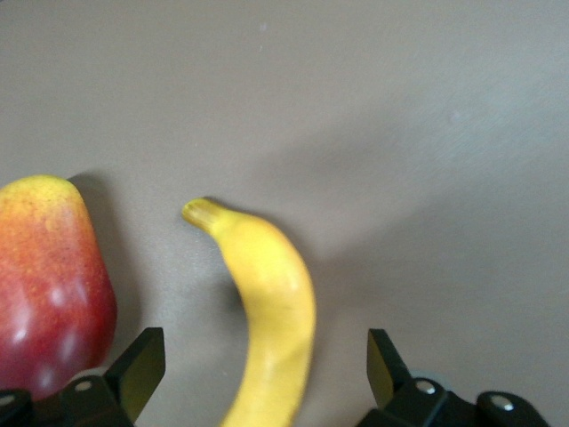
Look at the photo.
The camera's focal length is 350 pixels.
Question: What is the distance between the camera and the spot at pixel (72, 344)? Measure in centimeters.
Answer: Depth: 17.1 centimeters.

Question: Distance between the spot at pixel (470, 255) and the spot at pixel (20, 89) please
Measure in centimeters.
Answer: I'd say 29.9 centimeters.

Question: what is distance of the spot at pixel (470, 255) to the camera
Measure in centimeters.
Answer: I'd estimate 20.7 centimeters.

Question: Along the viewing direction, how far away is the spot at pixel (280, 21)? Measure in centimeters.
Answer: Depth: 21.3 centimeters.

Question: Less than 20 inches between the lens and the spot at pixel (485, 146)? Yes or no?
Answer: yes

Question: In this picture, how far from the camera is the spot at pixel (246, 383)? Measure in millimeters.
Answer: The spot at pixel (246, 383) sits about 178 millimeters away.

